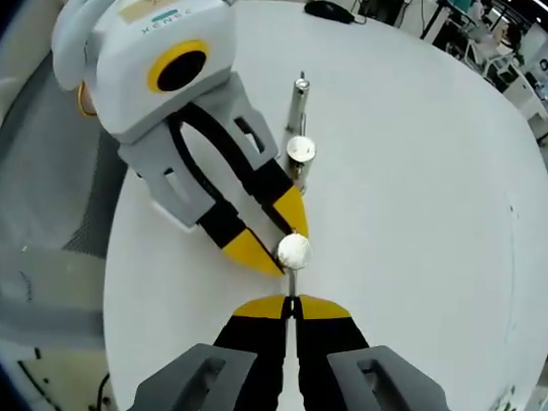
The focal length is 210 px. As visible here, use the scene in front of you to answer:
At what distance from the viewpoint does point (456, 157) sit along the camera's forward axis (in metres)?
0.219

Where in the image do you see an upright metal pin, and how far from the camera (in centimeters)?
[293, 249], 11.3 centimeters

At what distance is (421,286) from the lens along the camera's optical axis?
168mm

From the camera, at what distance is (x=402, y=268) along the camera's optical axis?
174 millimetres

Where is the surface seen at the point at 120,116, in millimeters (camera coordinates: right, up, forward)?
(-65, 37, 67)

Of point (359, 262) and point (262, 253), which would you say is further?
point (359, 262)

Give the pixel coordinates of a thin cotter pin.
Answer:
(293,282)

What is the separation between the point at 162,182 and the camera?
0.106 meters

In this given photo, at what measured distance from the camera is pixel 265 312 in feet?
0.284

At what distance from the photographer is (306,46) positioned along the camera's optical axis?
26.8 cm

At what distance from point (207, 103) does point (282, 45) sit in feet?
0.816

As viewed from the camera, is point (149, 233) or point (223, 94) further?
point (149, 233)

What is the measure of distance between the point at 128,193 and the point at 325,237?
7.92 inches

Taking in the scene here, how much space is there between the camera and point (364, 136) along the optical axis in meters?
0.216

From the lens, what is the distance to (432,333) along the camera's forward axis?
5.95 inches

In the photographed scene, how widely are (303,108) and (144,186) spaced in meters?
0.172

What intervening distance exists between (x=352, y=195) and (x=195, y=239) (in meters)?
0.150

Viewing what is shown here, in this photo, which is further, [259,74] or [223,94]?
[259,74]

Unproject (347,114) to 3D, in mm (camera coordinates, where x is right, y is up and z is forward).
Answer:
(86, 107, 225)
